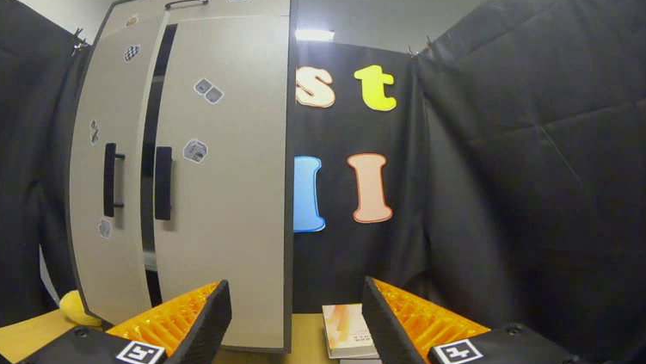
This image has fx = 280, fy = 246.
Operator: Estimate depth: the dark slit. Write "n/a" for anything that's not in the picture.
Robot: 44.6 cm
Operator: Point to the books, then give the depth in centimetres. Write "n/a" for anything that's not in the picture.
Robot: (350, 336), 60.9 cm
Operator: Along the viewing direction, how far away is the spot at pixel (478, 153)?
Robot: 88.2 cm
